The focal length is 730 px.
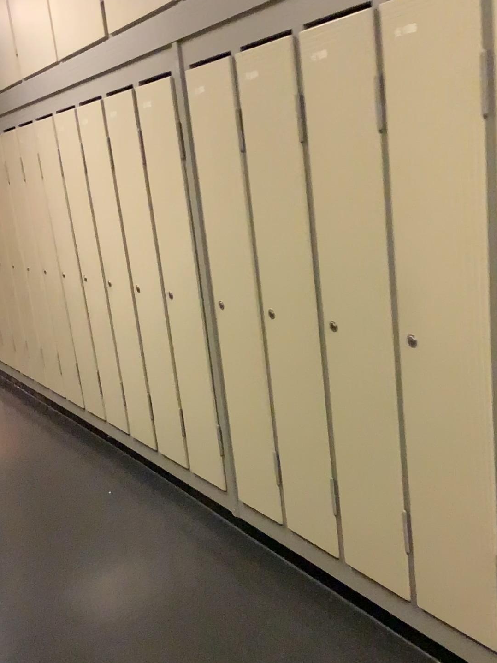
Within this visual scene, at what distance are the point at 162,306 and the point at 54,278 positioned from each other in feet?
4.49

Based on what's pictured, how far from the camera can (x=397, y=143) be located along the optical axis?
174 centimetres

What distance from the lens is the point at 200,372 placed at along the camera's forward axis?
114 inches

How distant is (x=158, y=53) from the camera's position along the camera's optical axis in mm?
2689

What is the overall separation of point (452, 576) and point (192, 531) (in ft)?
4.47

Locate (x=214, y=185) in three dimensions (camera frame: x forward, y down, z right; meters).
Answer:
(2.52, -0.50, -0.12)

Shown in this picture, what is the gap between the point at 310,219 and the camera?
209 cm

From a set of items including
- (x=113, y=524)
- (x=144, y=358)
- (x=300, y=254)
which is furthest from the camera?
(x=144, y=358)

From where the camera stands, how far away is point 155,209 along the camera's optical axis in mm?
2945

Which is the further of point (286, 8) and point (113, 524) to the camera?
point (113, 524)

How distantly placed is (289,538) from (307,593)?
0.20 meters

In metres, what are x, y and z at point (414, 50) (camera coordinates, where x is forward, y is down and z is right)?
(1.65, -0.63, 0.37)

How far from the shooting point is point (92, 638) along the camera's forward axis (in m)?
2.35

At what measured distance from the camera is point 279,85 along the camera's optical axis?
6.87 ft

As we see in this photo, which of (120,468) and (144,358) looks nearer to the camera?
(144,358)

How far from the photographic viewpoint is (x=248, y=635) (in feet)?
7.45

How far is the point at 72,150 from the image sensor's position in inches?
141

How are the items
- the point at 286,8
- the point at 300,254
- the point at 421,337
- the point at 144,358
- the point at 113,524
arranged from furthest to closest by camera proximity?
the point at 144,358 → the point at 113,524 → the point at 300,254 → the point at 286,8 → the point at 421,337

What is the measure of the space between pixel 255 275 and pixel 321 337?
365 mm

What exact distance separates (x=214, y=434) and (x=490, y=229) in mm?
1620

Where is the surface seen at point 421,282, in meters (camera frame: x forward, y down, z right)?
(1.78, -0.12, 0.42)

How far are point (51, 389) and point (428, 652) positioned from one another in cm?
331

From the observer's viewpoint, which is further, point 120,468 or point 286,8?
point 120,468
